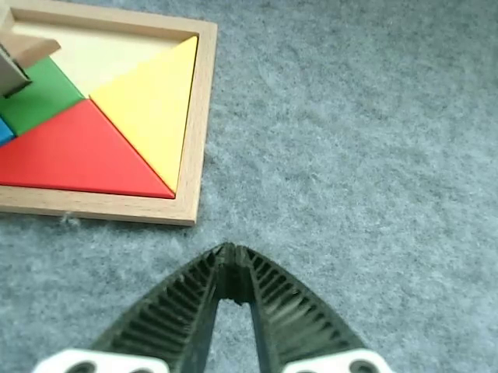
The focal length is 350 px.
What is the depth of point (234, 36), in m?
0.216
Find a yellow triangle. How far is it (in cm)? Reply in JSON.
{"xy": [144, 101], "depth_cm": 17.8}
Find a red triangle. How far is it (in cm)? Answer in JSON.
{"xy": [76, 151], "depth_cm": 16.2}
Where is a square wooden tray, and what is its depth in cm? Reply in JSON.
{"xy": [43, 15], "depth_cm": 19.2}
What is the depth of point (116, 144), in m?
0.166
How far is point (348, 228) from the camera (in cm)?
17.7
